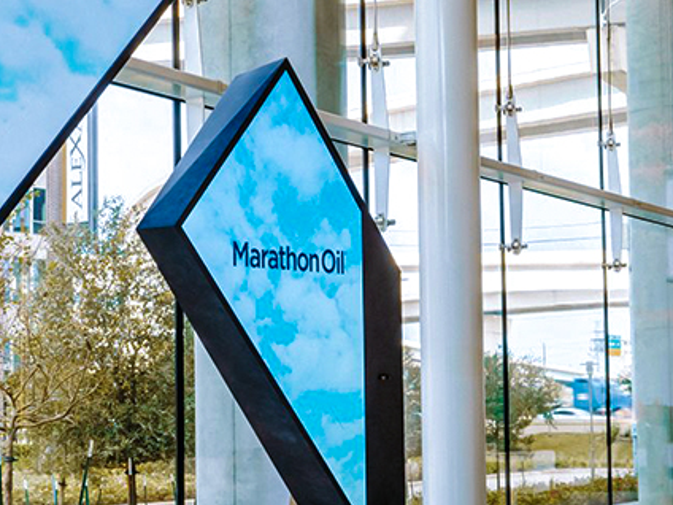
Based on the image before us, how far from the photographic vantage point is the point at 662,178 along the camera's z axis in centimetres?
1480

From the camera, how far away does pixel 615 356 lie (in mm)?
13618

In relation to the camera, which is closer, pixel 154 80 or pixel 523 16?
pixel 154 80

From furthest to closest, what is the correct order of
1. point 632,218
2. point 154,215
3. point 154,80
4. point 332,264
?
1. point 632,218
2. point 154,80
3. point 332,264
4. point 154,215

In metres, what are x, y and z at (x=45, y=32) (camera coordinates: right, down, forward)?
(-1.01, -0.76, 5.30)

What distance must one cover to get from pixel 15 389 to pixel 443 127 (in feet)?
11.1

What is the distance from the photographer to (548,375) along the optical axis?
12.4 m

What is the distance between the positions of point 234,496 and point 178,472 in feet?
2.63

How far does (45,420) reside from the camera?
304 inches

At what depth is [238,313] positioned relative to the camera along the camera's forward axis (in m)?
5.91

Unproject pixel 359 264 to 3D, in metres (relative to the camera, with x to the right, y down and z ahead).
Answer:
(0.10, 0.05, 6.86)

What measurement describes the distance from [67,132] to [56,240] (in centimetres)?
260

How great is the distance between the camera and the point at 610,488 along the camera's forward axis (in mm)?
13382

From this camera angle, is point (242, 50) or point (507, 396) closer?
point (242, 50)

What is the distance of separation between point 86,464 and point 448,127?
10.5 feet

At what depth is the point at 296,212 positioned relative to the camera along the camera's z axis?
21.0 feet

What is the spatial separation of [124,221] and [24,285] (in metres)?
0.85

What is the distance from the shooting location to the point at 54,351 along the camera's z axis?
7799 millimetres

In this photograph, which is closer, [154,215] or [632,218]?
[154,215]

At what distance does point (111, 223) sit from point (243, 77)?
205 centimetres

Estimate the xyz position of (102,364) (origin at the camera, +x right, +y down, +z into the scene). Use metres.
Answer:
(-1.26, 0.60, 8.15)

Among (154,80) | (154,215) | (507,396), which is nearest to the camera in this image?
(154,215)

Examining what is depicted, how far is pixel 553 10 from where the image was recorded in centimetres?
1259
